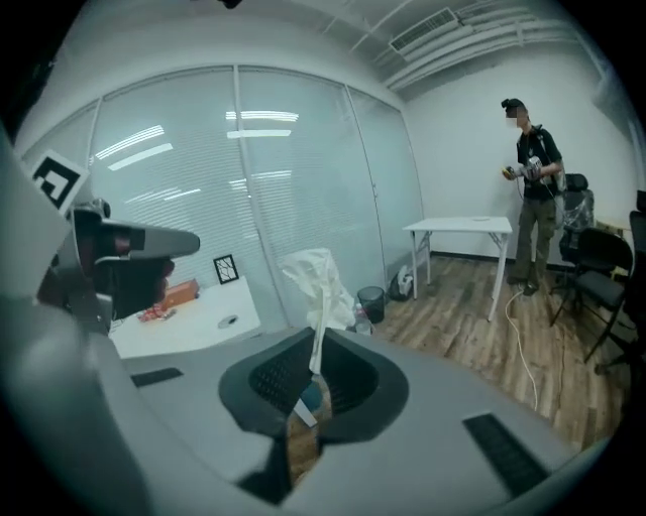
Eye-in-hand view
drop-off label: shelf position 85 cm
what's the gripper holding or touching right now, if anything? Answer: something white and cloth-like or plasticky
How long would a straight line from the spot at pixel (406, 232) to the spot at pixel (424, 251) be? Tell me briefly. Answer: Just about 68 centimeters.
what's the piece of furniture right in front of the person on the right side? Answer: it's a white table with white legs.
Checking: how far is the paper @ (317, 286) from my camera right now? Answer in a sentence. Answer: Its depth is about 11 centimeters.
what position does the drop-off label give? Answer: 85 cm
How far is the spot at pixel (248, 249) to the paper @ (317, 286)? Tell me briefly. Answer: About 87 centimeters.
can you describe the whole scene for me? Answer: it's a fisheye view of an office-like room with frosted glass panels, a wood-look floor and exposed pipes near the ceiling. a person in dark clothes and a cap stands on the right holding some equipment, near a white table and some black chairs. in the foreground there's a grey device with a dark opening and something white sticking up from it.
